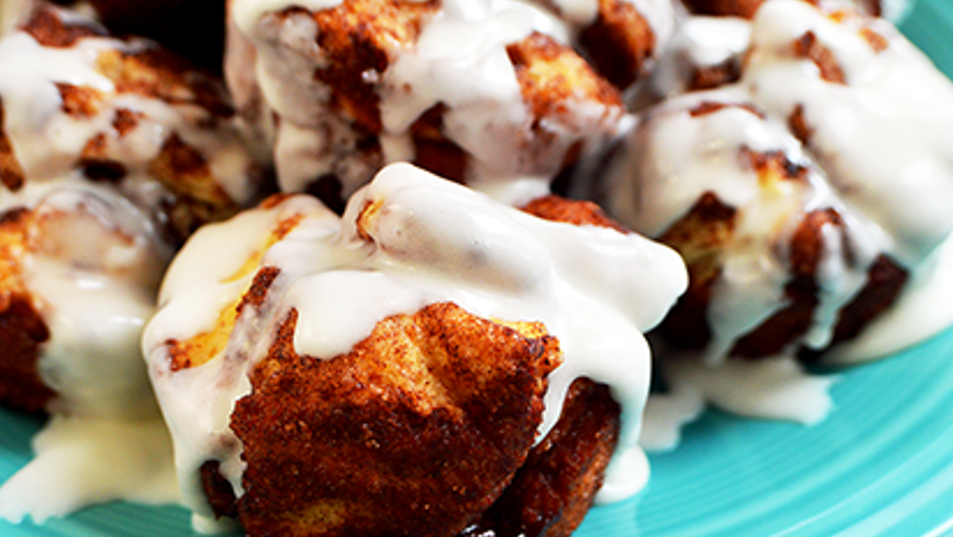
The camera is separated from the doughy pastry @ 408,373 by two hundred forty-two millimetres.
